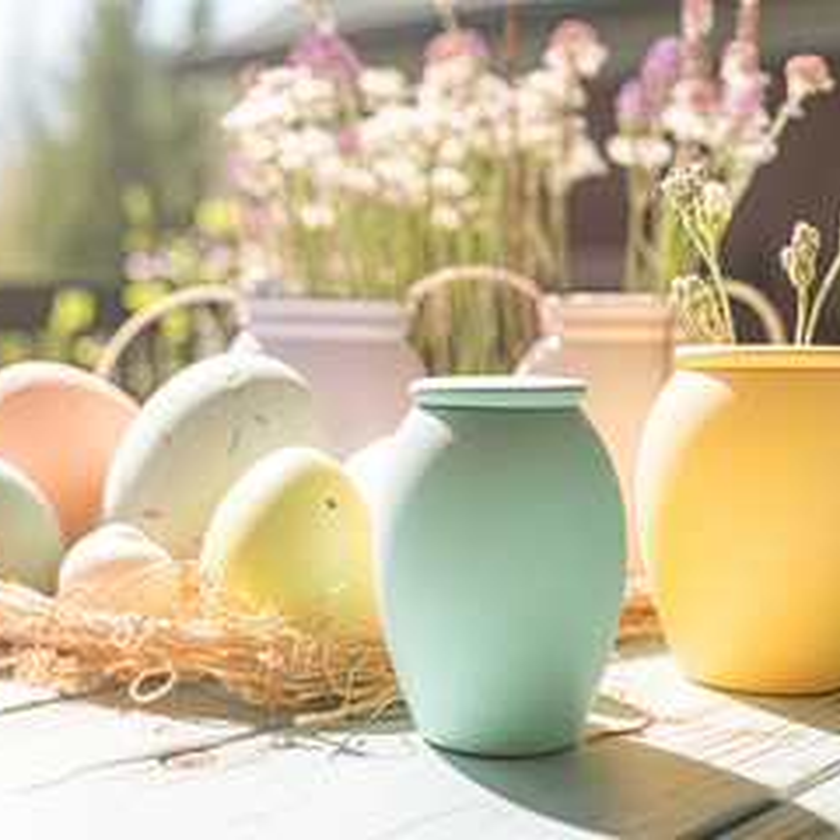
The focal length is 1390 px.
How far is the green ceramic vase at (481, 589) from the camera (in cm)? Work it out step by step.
Opposite edges: (486, 375), (516, 757)
Real size: about 15.8 cm
Size in the image = sqrt((516 - 486)^2 + (757 - 375)^2) = 383 px
Distance from the camera = focal length * real size / size in the image = 1390 * 15.8 / 383 = 57.3 cm
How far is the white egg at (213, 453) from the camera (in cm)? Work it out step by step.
Opposite edges: (103, 523), (295, 370)
Real size: about 15.7 cm
Size in the image = sqrt((295 - 103)^2 + (523 - 370)^2) = 246 px
Distance from the camera = focal length * real size / size in the image = 1390 * 15.7 / 246 = 88.7 cm
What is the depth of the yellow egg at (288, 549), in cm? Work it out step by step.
Opposite edges: (297, 447), (297, 625)
Real size: about 9.3 cm
Size in the image = 625 - 447 = 178 px
Distance from the camera = focal length * real size / size in the image = 1390 * 9.3 / 178 = 72.6 cm
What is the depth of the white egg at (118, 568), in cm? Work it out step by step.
Opposite edges: (58, 582), (180, 582)
Real size: about 6.9 cm
Size in the image = 180 - 58 = 122 px
Distance from the camera = focal length * real size / size in the image = 1390 * 6.9 / 122 = 78.6 cm
